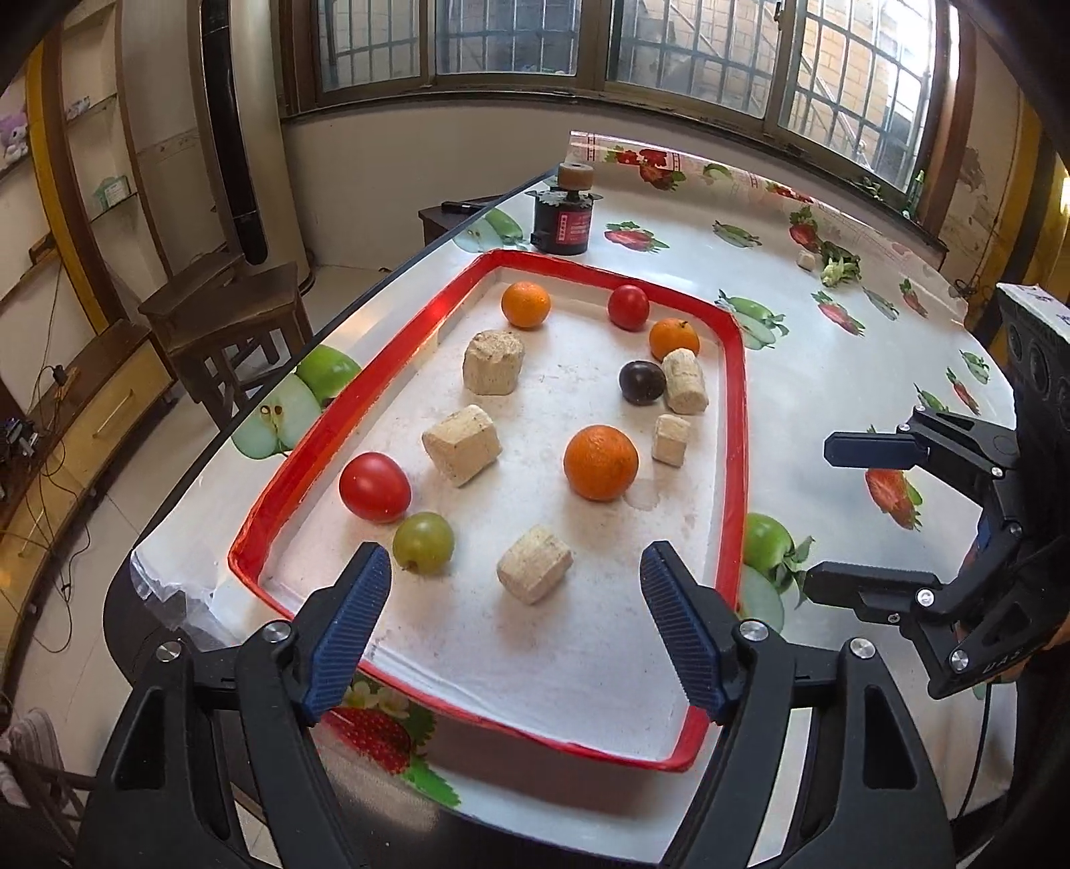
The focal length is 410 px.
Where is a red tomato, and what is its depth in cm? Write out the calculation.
Location: (373, 486)
Edge pixels: (342, 471), (409, 504)
Span in the image = sqrt((409 - 342)**2 + (504 - 471)**2) = 75 px
Real span ~ 3.4 cm
Depth = focal length * real span / span in the image = 410 * 3.4 / 75 = 18.6 cm
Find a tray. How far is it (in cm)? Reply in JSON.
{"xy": [574, 674], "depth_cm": 14.8}
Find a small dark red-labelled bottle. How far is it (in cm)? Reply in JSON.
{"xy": [562, 209], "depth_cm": 34.3}
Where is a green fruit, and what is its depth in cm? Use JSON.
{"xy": [325, 369], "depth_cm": 23.6}
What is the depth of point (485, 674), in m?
0.147
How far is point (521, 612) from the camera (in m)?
0.165
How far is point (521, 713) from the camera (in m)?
0.137
